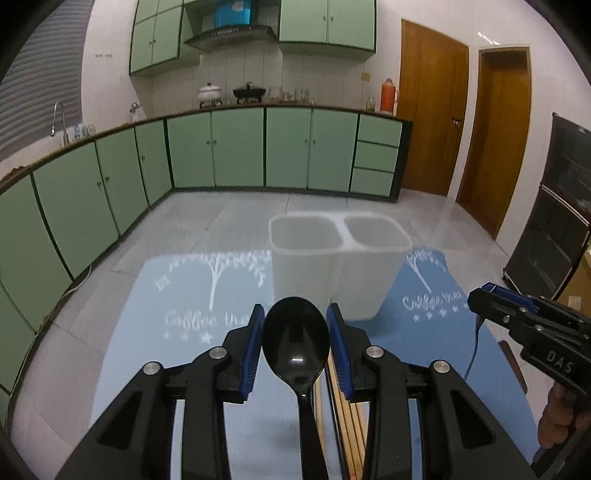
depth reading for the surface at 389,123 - 1496 millimeters
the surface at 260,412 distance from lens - 185 millimeters
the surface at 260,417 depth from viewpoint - 180 millimeters
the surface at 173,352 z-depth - 228 millimeters
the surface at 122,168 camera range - 1164 millimeters
